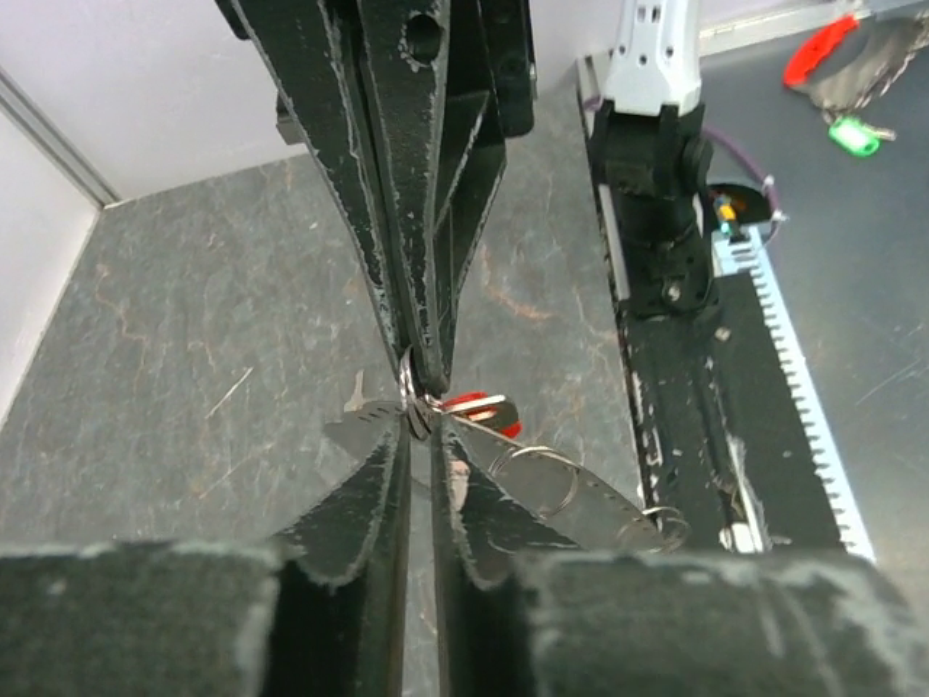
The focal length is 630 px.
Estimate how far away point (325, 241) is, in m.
0.734
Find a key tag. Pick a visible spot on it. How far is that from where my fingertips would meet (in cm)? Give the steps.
Where the fingertips would meet: pixel (419, 429), depth ~ 14.9 cm
Key tag: pixel (851, 134), depth ~ 57.8 cm
Forward = object depth - fingertip depth = 57.8 - 14.9 = 42.9 cm
Right of the fingertips ~ 39.6 cm
Down from the fingertips ~ -22.0 cm
Straight-line distance = sqrt(forward**2 + right**2 + down**2) = sqrt(42.9**2 + 39.6**2 + (-22.0)**2) = 62.4 cm
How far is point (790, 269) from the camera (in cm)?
52.7
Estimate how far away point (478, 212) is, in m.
0.178
